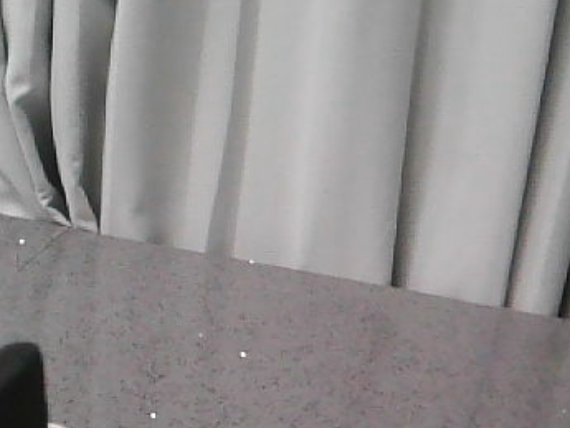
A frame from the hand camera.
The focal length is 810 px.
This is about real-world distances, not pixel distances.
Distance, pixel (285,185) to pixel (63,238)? 21.7 cm
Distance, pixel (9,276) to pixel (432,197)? 38.1 cm
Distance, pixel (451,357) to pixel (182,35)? 37.4 cm
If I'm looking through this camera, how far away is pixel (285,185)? 78.2 cm
